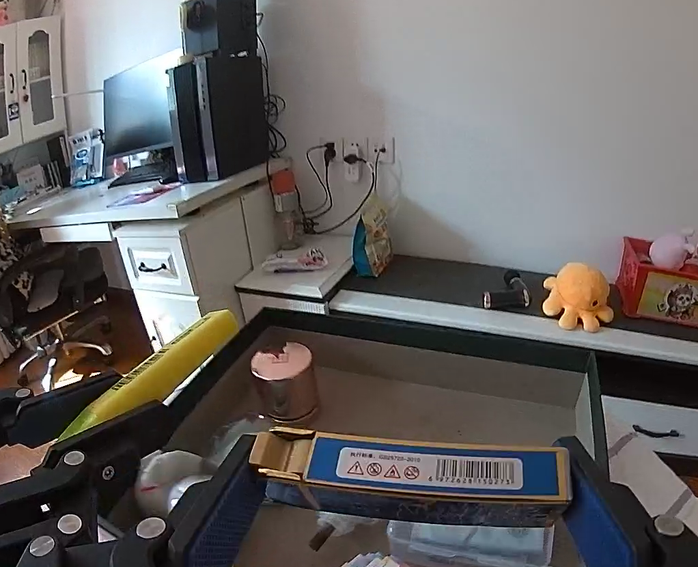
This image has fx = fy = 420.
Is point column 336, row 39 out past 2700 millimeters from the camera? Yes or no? No
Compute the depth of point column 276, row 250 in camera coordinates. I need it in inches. I'd say 55.7 inches.
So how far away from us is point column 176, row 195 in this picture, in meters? Roughly 1.113 meters.
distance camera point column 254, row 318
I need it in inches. Roughly 14.3 inches from the viewpoint.
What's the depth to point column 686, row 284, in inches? Depth: 33.9 inches.
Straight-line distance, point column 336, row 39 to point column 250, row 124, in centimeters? Straight line: 38.6 centimeters.
